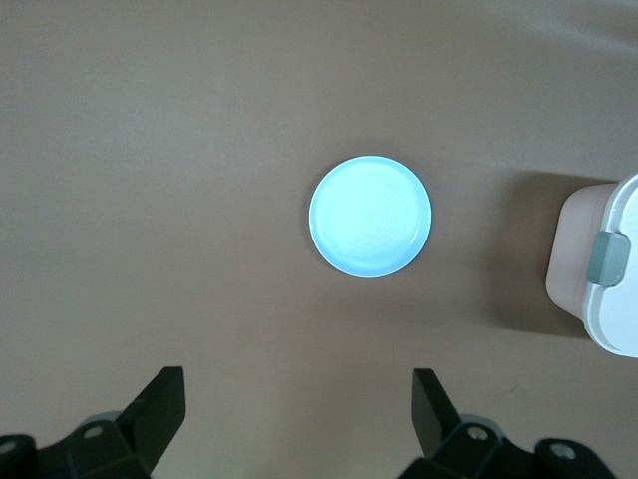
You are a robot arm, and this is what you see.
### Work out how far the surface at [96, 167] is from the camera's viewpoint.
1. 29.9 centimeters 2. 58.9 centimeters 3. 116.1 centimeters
2

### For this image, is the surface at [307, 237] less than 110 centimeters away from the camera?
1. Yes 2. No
1

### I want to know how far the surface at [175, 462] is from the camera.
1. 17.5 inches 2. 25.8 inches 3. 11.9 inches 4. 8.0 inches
2

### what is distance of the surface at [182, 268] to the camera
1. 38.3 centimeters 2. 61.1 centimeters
2

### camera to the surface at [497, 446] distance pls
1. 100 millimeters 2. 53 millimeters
1

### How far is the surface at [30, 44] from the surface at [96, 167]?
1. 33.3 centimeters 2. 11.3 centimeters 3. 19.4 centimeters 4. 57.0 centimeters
3

